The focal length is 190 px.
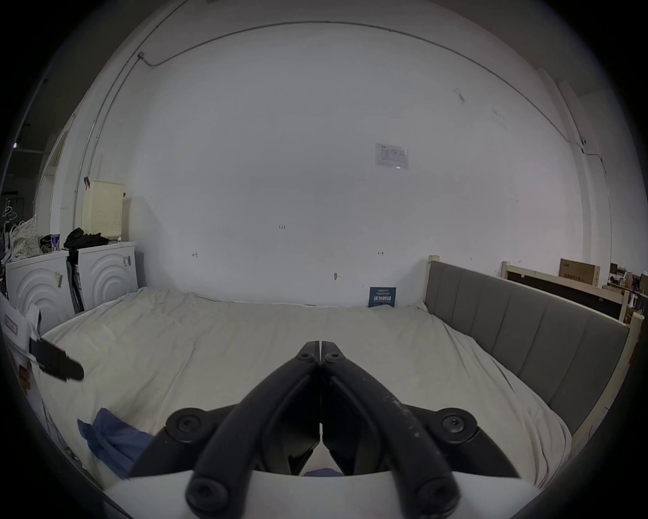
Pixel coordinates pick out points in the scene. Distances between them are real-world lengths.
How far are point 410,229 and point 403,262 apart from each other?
0.21 metres

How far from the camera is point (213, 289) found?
3.868 feet

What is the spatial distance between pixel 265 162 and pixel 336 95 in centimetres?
70.4

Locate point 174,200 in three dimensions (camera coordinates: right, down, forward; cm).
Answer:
(-111.9, -44.2, 110.3)

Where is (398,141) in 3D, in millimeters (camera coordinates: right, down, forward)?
(498, -793, 1063)

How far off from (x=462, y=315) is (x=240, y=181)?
1.44 m

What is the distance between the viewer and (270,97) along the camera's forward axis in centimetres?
101.1

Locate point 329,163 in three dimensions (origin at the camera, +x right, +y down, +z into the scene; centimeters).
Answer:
(3.4, -59.3, 108.6)

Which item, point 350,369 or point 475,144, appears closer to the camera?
point 350,369

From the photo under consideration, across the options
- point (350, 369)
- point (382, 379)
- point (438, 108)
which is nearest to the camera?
point (350, 369)

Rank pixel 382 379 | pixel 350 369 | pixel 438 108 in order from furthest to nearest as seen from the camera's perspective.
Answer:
pixel 438 108 → pixel 382 379 → pixel 350 369

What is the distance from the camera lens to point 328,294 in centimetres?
118.3

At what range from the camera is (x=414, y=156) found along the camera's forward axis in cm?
107.6

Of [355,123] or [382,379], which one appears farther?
[355,123]

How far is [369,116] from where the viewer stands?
103.9 cm

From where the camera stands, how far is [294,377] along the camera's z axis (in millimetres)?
72

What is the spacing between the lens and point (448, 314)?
802mm

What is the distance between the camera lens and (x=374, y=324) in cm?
87.5

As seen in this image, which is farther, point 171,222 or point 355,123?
point 171,222

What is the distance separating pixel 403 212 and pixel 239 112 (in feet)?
4.44

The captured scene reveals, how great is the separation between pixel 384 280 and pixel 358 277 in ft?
0.57

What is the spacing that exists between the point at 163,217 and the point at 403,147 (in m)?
1.82

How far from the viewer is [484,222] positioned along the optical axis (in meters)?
1.12
